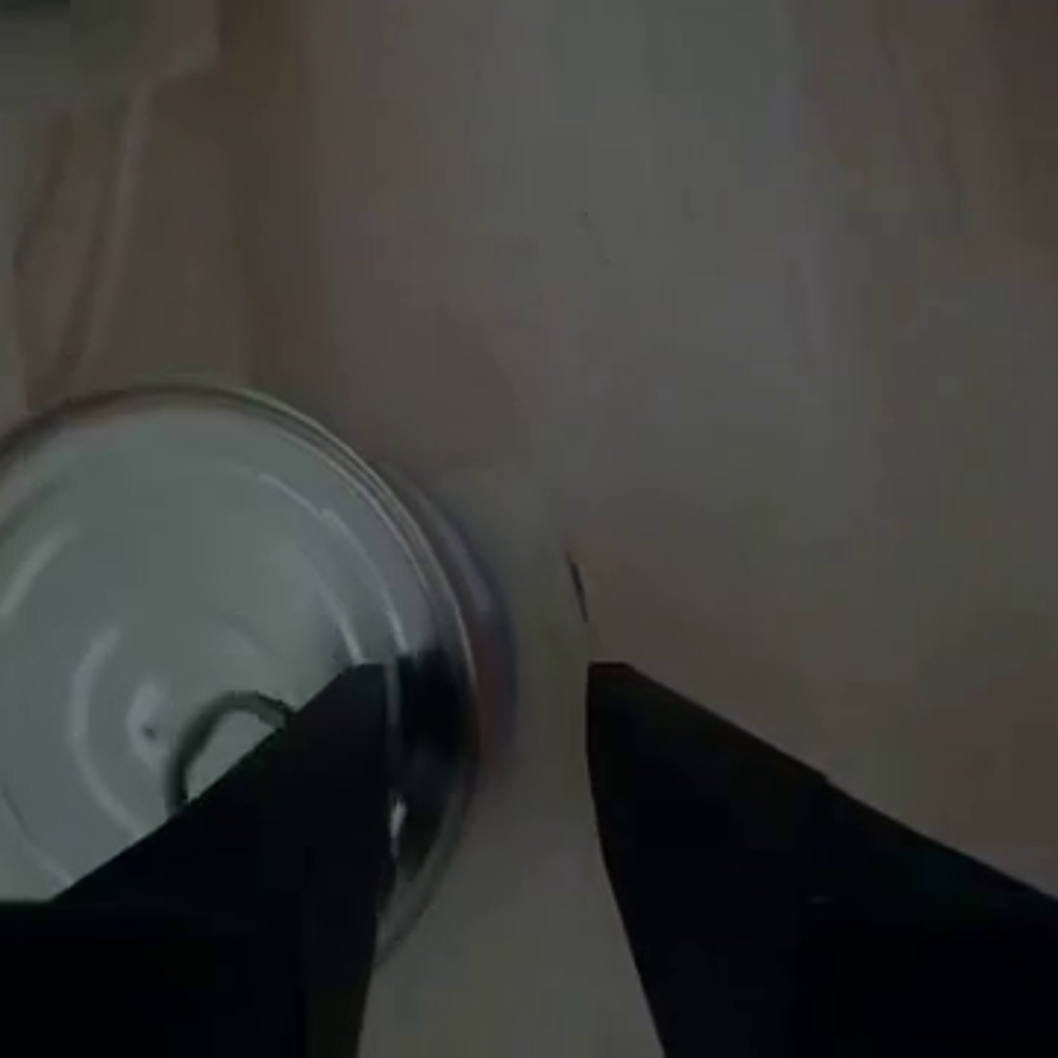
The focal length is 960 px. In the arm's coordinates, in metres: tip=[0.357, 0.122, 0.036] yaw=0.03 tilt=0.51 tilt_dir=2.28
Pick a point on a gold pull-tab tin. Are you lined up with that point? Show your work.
Gold pull-tab tin: at (151, 677)
Spot straight below the gripper: (563, 660)
Error right in the image ≈ -0.044 m
Error up in the image ≈ 0.000 m
Image right, in the arm's axes = (cos(yaw), sin(yaw)) = (cos(0.03), sin(0.03)) = (1.000, 0.030)
Image up, in the arm's axes = (-sin(yaw), cos(yaw)) = (-0.030, 1.000)
Move = error right · image right + error up · image up = -0.044 · (1.000, 0.030) + 0.000 · (-0.030, 1.000) = (-0.044, -0.001) m
Target = tip + move = (0.357, 0.122) + (-0.044, -0.001) = (0.313, 0.121) m
Length of the move = √((-0.044)² + (-0.001)²) = 0.044 m
Lined up (within 0.02 m)? 0.044 ≥ 0.02, so no
